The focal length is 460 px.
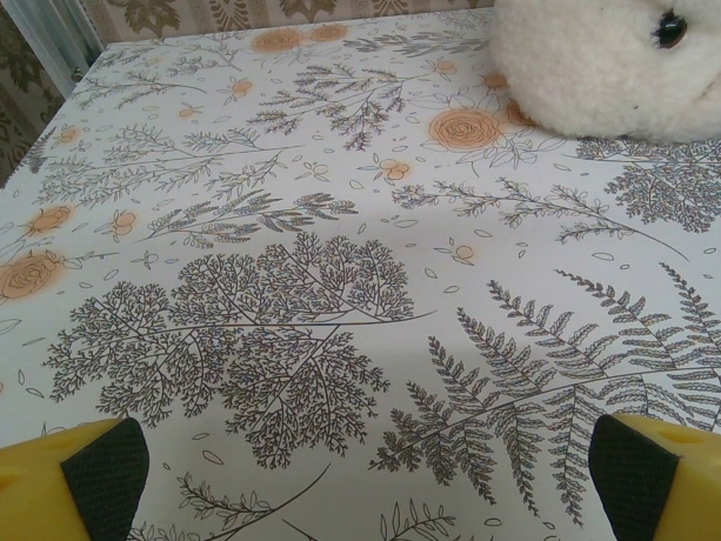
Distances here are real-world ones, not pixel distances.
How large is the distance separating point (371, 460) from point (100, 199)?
0.208 metres

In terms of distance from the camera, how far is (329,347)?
0.183 meters

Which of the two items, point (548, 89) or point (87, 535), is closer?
point (87, 535)

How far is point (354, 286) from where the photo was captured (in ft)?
0.656

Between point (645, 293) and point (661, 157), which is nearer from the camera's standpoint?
point (645, 293)

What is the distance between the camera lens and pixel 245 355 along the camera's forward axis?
0.184 m

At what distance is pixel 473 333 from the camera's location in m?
0.181

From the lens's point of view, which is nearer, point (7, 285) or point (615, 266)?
point (615, 266)

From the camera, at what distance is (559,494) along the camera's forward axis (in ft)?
0.468

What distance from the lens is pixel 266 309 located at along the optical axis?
0.645 feet

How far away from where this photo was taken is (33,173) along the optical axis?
0.277 metres

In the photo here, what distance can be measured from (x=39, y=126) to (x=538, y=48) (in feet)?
1.310

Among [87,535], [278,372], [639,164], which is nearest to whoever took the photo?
[87,535]

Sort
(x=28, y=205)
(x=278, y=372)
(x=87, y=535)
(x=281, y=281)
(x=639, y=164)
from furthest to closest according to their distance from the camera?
(x=28, y=205)
(x=639, y=164)
(x=281, y=281)
(x=278, y=372)
(x=87, y=535)

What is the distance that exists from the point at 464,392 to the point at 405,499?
0.042 meters

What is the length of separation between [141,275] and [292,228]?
0.075 meters

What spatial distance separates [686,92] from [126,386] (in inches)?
10.76

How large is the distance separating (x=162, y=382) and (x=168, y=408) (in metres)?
0.012

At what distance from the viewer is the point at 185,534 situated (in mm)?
145

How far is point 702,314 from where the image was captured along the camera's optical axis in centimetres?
17.6

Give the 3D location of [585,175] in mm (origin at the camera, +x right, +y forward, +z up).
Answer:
(113, 229, 47)

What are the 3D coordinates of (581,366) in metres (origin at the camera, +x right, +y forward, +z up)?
(0.081, 0.168, -0.035)

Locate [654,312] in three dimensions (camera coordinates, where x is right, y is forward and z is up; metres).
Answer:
(0.115, 0.179, -0.016)
